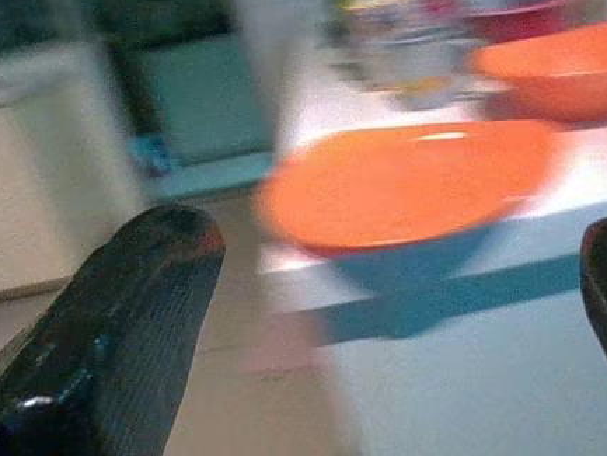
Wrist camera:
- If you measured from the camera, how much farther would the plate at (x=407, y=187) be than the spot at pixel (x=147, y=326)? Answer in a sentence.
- The plate at (x=407, y=187) is farther by 35.9 cm.
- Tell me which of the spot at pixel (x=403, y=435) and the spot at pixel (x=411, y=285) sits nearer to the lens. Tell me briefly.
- The spot at pixel (x=411, y=285).
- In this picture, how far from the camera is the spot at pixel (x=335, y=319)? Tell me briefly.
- 41.2 cm or so.
